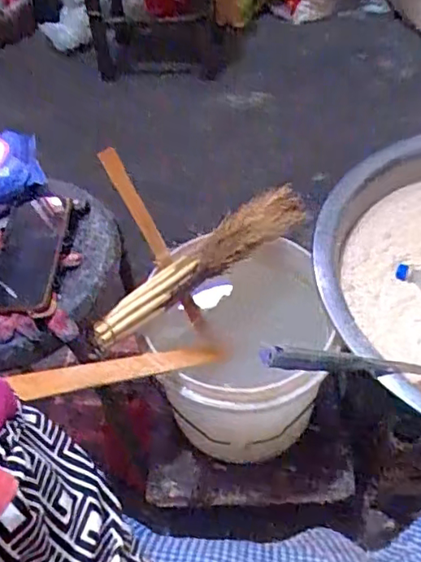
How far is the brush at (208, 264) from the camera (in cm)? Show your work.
Edge pixels: (93, 329), (300, 196)
True span across the line of sight ~ 32.4 cm
Apparent span = sqrt((300 - 93)**2 + (329 - 196)**2) = 246 px
Focal length ~ 580 px
Distance from the camera = focal length * true span / apparent span = 580 * 32.4 / 246 = 76.4 cm
